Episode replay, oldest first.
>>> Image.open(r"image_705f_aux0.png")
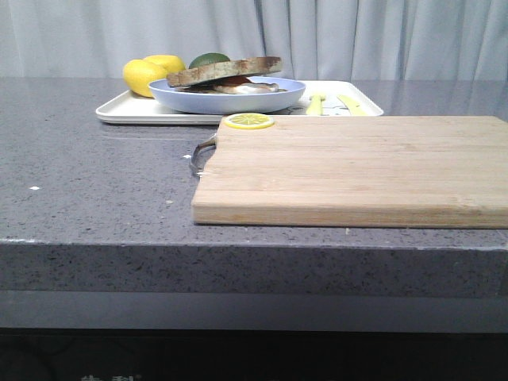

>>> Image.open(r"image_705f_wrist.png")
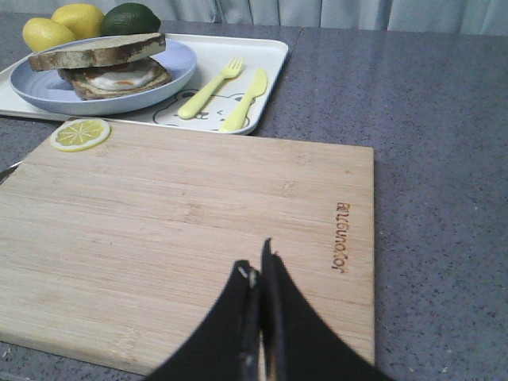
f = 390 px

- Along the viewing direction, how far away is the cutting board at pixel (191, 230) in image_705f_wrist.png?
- Approx. 301 mm.
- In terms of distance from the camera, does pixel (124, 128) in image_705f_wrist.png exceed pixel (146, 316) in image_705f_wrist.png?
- Yes.
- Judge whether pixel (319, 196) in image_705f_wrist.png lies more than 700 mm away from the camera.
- No.
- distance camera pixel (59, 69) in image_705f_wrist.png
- Approx. 481 mm.
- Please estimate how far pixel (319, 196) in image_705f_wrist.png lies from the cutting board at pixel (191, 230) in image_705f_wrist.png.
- Approx. 109 mm.
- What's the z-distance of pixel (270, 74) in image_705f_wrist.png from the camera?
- Approx. 532 mm.
